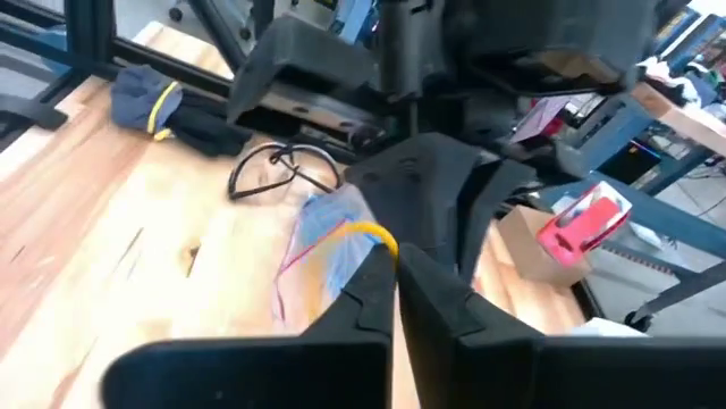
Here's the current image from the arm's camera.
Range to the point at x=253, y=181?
Roughly 429 mm from the viewpoint.
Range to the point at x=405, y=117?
Roughly 146 mm from the viewpoint.
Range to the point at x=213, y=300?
Roughly 320 mm from the viewpoint.
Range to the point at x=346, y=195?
Roughly 422 mm from the viewpoint.
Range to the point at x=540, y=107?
Roughly 2680 mm from the viewpoint.
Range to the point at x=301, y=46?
Roughly 103 mm from the viewpoint.
